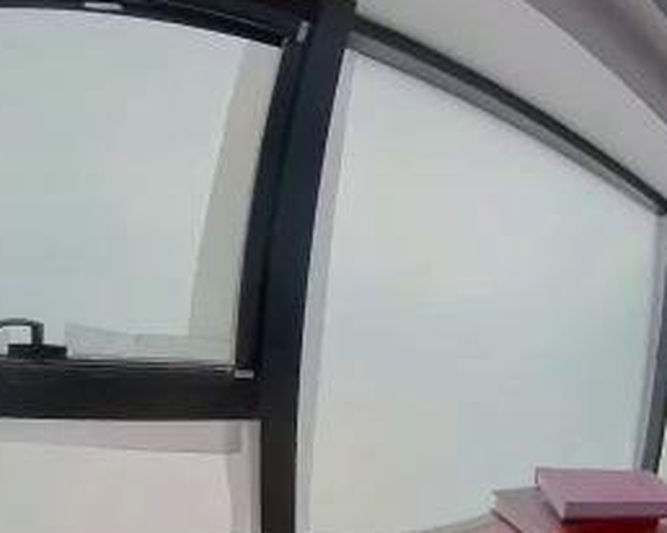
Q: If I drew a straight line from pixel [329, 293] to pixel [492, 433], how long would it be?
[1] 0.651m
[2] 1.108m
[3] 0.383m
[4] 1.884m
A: [1]
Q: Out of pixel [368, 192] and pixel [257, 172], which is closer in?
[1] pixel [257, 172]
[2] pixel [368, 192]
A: [1]
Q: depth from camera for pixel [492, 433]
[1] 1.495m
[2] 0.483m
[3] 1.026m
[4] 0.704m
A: [3]
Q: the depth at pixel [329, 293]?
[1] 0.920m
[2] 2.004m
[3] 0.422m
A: [1]
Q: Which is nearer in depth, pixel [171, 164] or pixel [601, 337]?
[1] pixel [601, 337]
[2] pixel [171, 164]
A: [2]
